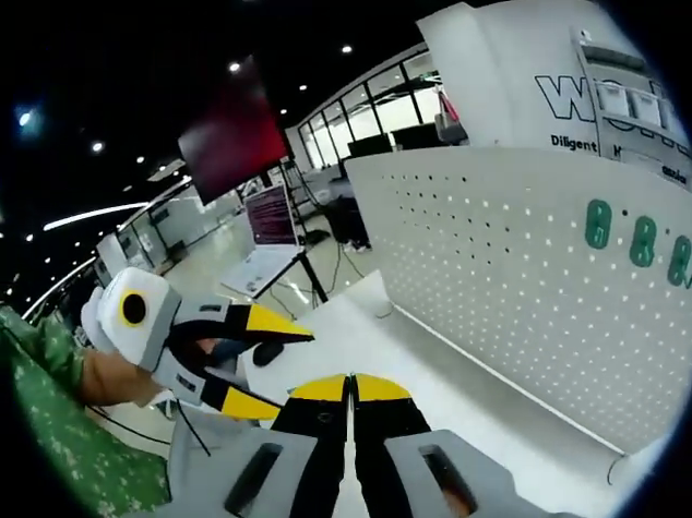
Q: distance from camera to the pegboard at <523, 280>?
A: around 0.21 meters
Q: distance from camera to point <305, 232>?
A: around 3.79 meters
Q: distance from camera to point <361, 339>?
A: around 0.52 meters
